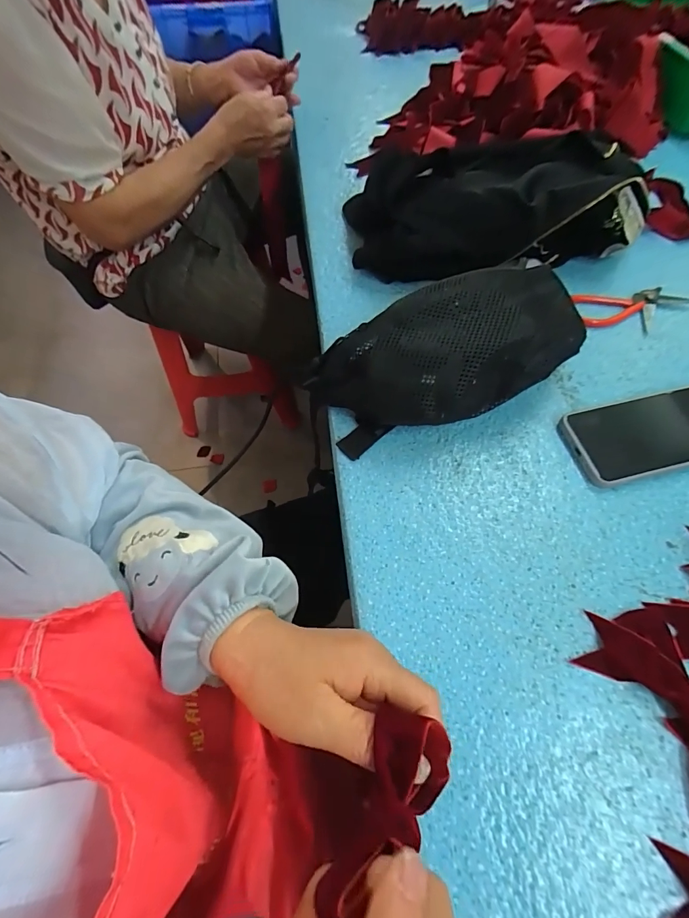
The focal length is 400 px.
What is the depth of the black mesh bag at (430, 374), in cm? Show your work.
Edge pixels: (317, 403), (561, 281)
Real size ≈ 25.1 cm
Size in the image = √((561 − 317)² + (403 − 281)²) = 273 px
Depth = focal length × real size ÷ size in the image = 400 × 25.1 ÷ 273 = 36.8 cm
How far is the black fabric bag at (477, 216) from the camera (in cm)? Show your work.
Edge pixels: (345, 223), (646, 191)
Real size ≈ 37.5 cm
Size in the image = √((646 − 345)² + (223 − 191)²) = 303 px
Depth = focal length × real size ÷ size in the image = 400 × 37.5 ÷ 303 = 49.5 cm
